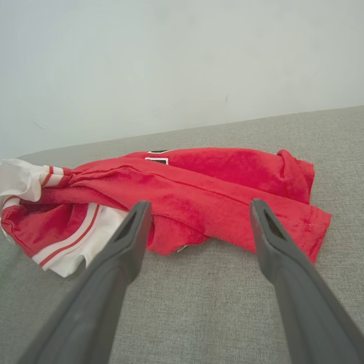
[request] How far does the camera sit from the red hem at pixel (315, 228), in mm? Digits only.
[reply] 176
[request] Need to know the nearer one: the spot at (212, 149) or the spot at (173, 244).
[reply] spot at (173, 244)
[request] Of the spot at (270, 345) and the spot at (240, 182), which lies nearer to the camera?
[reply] spot at (270, 345)
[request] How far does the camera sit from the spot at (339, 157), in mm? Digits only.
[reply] 258
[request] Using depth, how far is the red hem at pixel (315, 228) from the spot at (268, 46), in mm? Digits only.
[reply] 461
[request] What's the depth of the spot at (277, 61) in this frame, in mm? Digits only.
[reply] 515
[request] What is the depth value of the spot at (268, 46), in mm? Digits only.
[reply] 505
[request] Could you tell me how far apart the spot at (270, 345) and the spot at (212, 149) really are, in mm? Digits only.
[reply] 165
